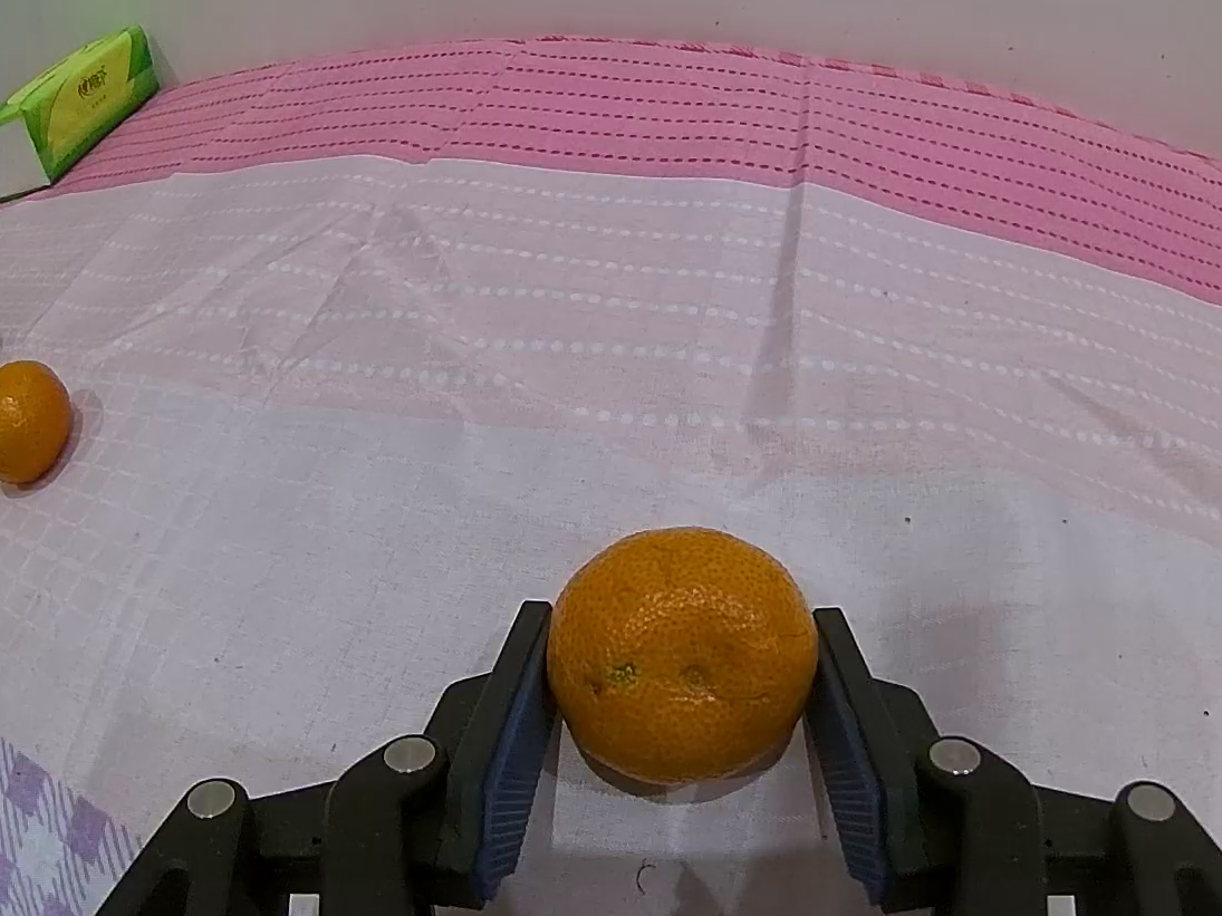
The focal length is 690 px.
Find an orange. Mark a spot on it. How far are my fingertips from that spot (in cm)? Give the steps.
Where the fingertips would meet: pixel (687, 639), depth ≈ 12.9 cm
Orange: pixel (684, 671), depth ≈ 9.3 cm
Forward = object depth − fingertip depth = 9.3 − 12.9 = -3.6 cm
Right of the fingertips ≈ -0.1 cm
Down from the fingertips ≈ -0.5 cm
Straight-line distance = √(forward² + right² + down²) = √((-3.6)² + (-0.1)² + (-0.5)²) = 3.6 cm
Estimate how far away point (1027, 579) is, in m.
0.13
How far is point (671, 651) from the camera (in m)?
0.09
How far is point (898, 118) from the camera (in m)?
0.28
